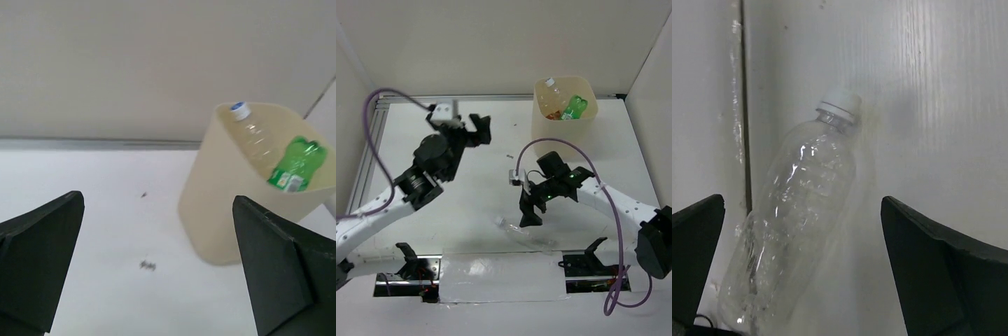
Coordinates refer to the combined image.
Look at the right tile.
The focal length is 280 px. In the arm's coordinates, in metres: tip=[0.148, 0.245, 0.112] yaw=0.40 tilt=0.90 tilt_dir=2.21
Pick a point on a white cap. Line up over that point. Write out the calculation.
White cap: at (841, 103)
Spot straight below the gripper: (838, 187)
Error right in the picture: about 0.010 m
Error up in the picture: about 0.066 m
Picture right, in the arm's axes = (cos(yaw), sin(yaw)) = (cos(0.40), sin(0.40)) = (0.921, 0.389)
Picture up, in the arm's axes = (-sin(yaw), cos(yaw)) = (-0.389, 0.921)
Move = error right * picture right + error up * picture up = 0.010 * (0.921, 0.389) + 0.066 * (-0.389, 0.921) = (-0.016, 0.065) m
Target = tip + move = (0.148, 0.245) + (-0.016, 0.065) = (0.132, 0.310) m
Distance to move = sqrt((-0.016)^2 + 0.065^2) = 0.067 m
Lined up before the move (within 0.02 m)? 0.067 >= 0.02, so no
